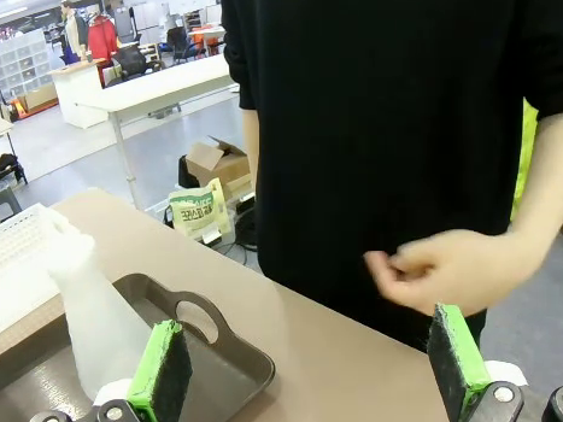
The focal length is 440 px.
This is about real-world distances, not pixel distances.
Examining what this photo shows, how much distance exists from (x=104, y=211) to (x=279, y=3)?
58.9 cm

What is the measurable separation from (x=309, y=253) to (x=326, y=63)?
0.229 meters

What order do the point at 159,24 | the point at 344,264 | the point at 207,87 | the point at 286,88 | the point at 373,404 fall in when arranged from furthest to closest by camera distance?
the point at 159,24
the point at 207,87
the point at 344,264
the point at 286,88
the point at 373,404

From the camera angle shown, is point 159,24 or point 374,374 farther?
point 159,24

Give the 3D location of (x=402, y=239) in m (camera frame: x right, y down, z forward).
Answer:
(0.126, 0.029, 0.445)

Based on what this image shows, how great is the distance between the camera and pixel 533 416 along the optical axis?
0.084 meters

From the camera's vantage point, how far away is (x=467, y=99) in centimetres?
35.9

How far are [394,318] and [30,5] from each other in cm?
674.2

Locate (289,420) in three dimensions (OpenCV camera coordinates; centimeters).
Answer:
(0.6, 19.5, 37.5)

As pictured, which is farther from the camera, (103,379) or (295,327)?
(295,327)

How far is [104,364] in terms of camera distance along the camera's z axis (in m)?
0.368

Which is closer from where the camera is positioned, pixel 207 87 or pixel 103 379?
pixel 103 379

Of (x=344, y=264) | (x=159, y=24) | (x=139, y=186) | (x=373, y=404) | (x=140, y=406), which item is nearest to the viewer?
(x=140, y=406)

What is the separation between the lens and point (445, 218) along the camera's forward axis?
42.0cm

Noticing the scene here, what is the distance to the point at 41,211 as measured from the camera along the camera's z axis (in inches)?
28.15

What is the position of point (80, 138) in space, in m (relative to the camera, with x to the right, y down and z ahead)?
(-2.274, -0.830, 4.528)

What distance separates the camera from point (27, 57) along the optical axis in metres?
5.407

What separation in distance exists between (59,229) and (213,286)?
1.042 ft

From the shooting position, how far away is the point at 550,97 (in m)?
0.343

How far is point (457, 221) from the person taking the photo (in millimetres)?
418

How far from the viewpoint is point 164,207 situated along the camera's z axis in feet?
8.064

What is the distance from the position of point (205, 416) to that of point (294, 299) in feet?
0.622

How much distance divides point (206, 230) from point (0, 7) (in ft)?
18.156
